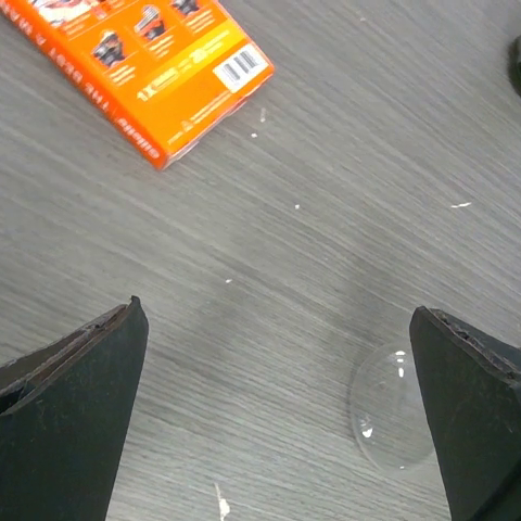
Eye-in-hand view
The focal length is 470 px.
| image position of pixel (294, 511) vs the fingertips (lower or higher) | lower |
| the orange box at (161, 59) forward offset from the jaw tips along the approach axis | 0.18 m |
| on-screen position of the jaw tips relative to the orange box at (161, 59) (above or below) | below |
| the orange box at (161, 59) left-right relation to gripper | left |
